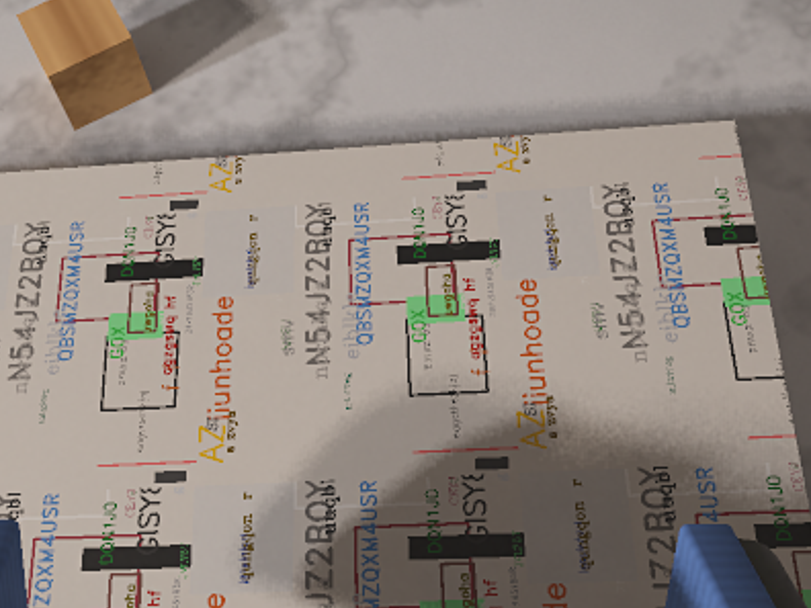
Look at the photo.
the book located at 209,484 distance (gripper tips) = 4 centimetres
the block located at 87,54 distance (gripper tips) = 15 centimetres
